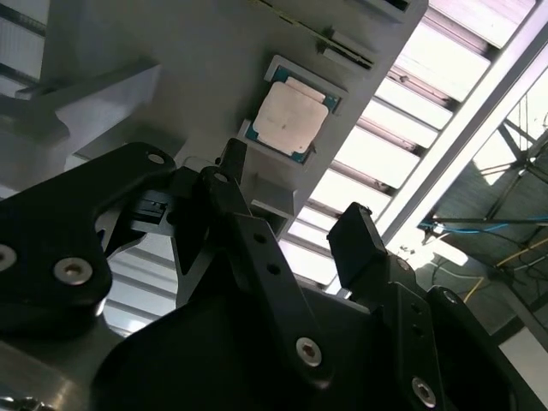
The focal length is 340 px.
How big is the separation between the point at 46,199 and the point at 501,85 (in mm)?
283

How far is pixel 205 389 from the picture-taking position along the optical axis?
2.26 inches

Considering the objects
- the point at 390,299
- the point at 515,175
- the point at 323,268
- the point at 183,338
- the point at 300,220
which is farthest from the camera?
the point at 515,175

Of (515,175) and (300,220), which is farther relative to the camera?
(515,175)

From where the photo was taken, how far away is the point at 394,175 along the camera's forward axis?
0.908ft

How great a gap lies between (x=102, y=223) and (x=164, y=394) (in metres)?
0.044

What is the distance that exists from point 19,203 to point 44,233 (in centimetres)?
1.0

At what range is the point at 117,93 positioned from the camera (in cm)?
18.2

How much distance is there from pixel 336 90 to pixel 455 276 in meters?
1.390

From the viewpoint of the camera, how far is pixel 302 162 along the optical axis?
25.4 centimetres

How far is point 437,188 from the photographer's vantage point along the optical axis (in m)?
0.281

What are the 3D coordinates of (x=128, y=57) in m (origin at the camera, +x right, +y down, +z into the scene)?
(-0.100, -0.101, 0.231)

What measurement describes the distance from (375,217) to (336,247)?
0.163 m

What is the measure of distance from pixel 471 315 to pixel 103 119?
0.593 feet

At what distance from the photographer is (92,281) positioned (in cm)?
6.1

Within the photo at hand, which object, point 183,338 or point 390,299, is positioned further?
point 390,299

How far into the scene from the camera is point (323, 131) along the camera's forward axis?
0.251 m

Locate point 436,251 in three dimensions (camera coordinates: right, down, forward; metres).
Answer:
(0.604, 0.176, 1.246)

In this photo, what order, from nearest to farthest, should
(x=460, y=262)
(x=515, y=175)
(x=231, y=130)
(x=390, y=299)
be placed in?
(x=390, y=299) → (x=231, y=130) → (x=515, y=175) → (x=460, y=262)

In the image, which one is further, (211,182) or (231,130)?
(231,130)

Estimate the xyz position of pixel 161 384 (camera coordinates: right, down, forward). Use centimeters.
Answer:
(-1.8, 2.9, 5.5)

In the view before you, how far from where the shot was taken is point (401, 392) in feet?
0.207

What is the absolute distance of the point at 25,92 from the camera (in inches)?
8.39
